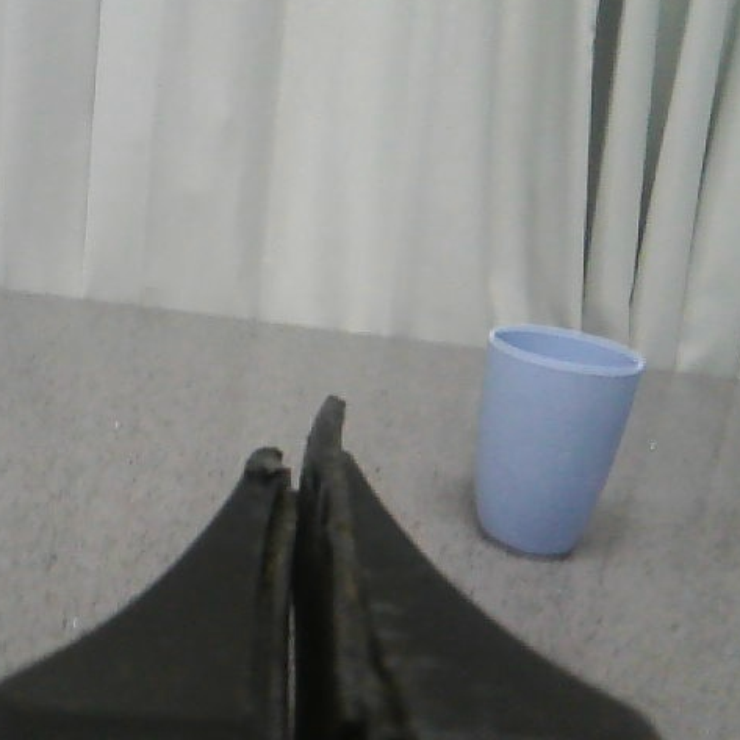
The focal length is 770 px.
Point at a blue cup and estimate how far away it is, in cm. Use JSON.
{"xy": [556, 384], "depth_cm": 37.1}
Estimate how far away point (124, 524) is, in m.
0.386
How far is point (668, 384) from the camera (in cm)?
77.5
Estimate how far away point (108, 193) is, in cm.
77.7
